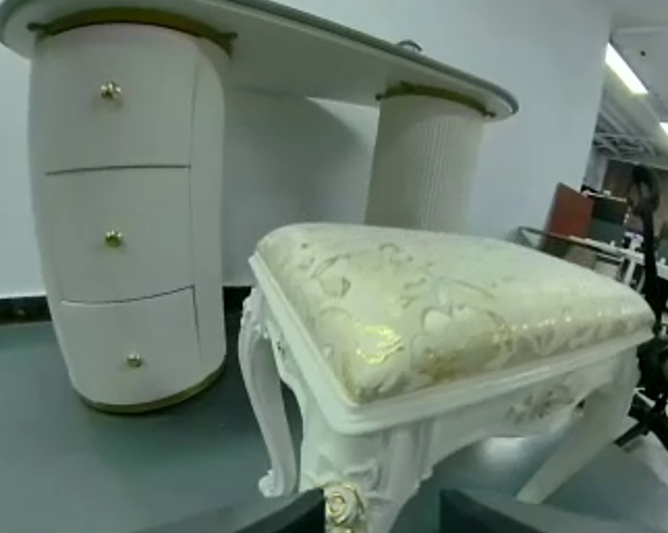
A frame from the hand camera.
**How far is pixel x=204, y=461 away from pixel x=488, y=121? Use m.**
roughly 1.088 metres

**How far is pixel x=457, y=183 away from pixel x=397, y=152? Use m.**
roughly 0.183 metres

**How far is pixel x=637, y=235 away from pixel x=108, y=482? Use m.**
roughly 4.491 metres

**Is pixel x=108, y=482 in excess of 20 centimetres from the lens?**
Yes.

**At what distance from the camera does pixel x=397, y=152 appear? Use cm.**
83.5 centimetres or so.

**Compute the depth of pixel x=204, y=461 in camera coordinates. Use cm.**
That's 43.5 centimetres.

